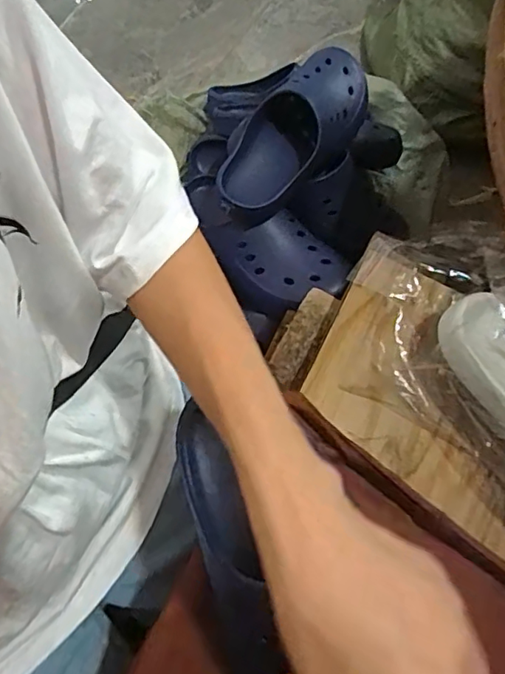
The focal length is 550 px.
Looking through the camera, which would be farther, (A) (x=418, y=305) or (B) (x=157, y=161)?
(A) (x=418, y=305)

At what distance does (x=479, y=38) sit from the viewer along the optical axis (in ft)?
3.619

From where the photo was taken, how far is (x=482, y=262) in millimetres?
509

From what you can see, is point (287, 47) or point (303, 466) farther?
point (287, 47)

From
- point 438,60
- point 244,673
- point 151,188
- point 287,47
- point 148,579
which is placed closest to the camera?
point 151,188

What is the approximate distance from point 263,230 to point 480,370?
40.9cm

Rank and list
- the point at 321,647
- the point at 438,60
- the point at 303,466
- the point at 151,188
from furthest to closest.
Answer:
the point at 438,60, the point at 151,188, the point at 303,466, the point at 321,647

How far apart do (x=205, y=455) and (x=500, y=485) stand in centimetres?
22.0

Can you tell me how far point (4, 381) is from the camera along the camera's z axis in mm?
277

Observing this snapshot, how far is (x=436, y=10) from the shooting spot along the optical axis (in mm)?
1159

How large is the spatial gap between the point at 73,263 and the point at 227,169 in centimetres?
41.8

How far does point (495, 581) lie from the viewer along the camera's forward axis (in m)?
0.423

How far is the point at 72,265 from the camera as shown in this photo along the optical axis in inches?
12.46

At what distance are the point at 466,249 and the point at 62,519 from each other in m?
0.410

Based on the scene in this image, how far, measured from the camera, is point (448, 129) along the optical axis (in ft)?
4.159

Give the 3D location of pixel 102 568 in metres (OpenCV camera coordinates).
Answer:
(-0.125, 0.182, 0.504)

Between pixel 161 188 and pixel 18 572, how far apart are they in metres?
0.286

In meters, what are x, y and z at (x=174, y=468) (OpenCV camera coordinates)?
(-0.072, 0.110, 0.535)

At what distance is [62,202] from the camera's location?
0.918 ft

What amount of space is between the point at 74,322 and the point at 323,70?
548 millimetres

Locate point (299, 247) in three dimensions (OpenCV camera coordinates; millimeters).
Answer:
(63, -128, 741)

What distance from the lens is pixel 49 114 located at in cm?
24.2

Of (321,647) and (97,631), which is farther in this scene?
(97,631)
